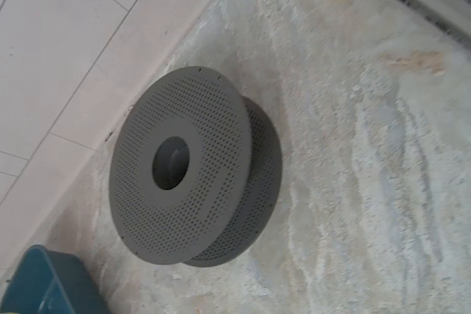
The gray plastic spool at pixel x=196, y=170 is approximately 20.2 centimeters in width.
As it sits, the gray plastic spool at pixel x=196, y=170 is 6.8 centimeters tall.
